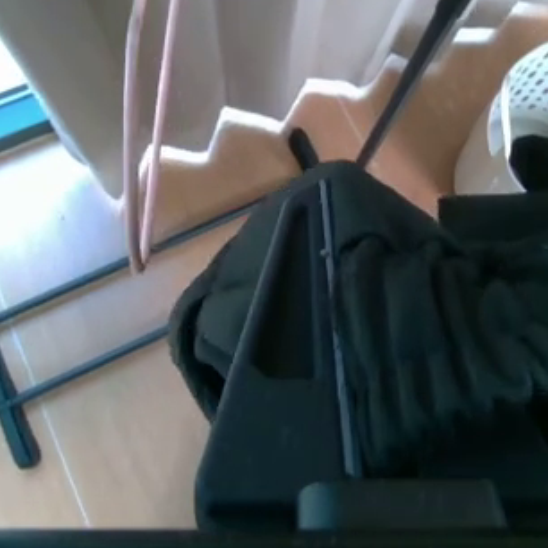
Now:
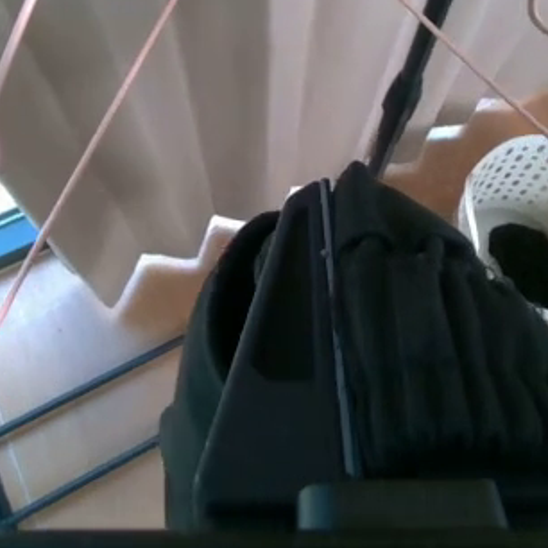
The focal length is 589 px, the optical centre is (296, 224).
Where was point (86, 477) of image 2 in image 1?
[91, 364]
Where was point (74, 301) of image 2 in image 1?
[77, 190]
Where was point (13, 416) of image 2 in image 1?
[15, 301]
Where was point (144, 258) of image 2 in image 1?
[152, 151]
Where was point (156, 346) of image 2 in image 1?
[165, 238]
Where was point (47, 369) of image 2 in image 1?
[50, 257]
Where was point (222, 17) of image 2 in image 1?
out of view
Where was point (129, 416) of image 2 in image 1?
[134, 307]
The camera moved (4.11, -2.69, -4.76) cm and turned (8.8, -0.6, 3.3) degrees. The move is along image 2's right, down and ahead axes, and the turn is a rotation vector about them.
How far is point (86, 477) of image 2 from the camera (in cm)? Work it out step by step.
Same point in image 1: (91, 364)
Lens distortion: small
With the camera's turn undone = (91, 364) rotated by (-8.8, 0.6, -3.3) degrees = (99, 476)
Disparity in x = 99 - 86 = 13 px
Pixels from centre = 99 - 296 = -197 px
Depth = (focal length × move right - pixels from centre × move ahead) / disparity = (589 × 4.11 - (-197) × (-4.76)) / 13 = (2420.79 - 937.72) / 13 = 1483.07 / 13 = 114.1 cm
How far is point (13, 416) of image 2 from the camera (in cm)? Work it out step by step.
Same point in image 1: (15, 301)
Lens distortion: small
With the camera's turn undone = (15, 301) rotated by (-8.8, 0.6, -3.3) degrees = (21, 412)
Disparity in x = 21 - 13 = 8 px, too small to triangulate
Estimated depth ≈ 116.7 cm
